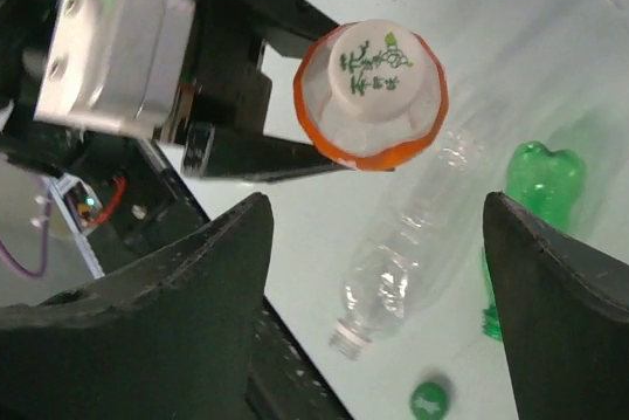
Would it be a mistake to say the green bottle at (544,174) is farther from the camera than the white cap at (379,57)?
no
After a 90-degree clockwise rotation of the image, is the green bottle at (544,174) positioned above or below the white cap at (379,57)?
below
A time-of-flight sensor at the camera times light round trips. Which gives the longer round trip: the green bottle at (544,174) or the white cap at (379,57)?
the green bottle
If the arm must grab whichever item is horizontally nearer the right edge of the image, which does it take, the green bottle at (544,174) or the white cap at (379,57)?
the green bottle
